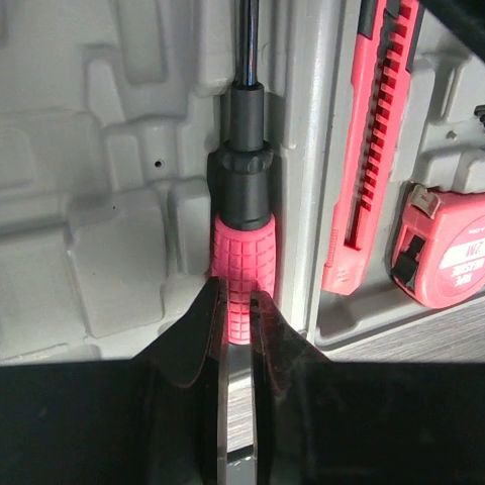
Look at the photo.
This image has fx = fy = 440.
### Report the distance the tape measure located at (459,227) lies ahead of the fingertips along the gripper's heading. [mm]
Something like 38 millimetres.

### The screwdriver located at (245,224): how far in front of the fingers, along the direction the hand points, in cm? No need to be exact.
1 centimetre ahead.

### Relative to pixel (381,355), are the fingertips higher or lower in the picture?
In the picture, the fingertips appear higher than pixel (381,355).

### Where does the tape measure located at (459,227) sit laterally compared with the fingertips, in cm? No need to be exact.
Should be 9 centimetres right.

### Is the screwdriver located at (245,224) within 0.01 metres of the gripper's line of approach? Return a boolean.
False

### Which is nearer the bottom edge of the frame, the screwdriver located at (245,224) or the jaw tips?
The jaw tips are nearer the bottom of the frame than the screwdriver located at (245,224).

